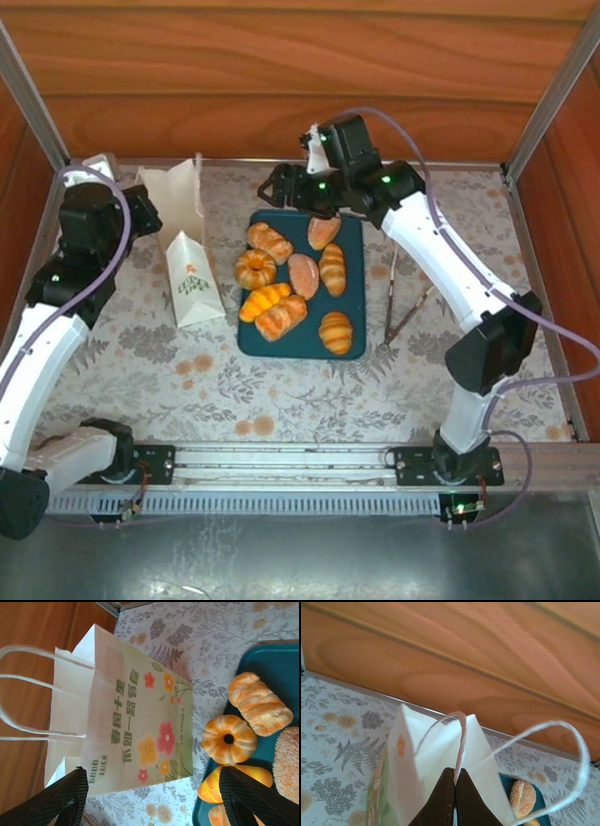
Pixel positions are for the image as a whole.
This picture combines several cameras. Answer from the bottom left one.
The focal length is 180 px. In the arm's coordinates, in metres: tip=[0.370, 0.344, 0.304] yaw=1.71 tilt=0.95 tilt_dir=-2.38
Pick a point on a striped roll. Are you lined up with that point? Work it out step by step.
Striped roll: at (259, 702)
Where the gripper would land, going straight down: (256, 765)
Gap right in the image ≈ 0.023 m
Gap up in the image ≈ 0.096 m
Image right, in the arm's axes = (cos(yaw), sin(yaw)) = (cos(1.71), sin(1.71)) = (-0.139, 0.990)
Image up, in the arm's axes = (-sin(yaw), cos(yaw)) = (-0.990, -0.139)
Move = gap right × image right + gap up × image up = 0.023 × (-0.139, 0.990) + 0.096 × (-0.990, -0.139) = (-0.098, 0.009) m
Goal = tip + move = (0.370, 0.344) + (-0.098, 0.009) = (0.272, 0.353) m
Length of the move = √((-0.098)² + 0.009²) = 0.098 m
Lined up (within 0.02 m)? 0.098 ≥ 0.02, so no
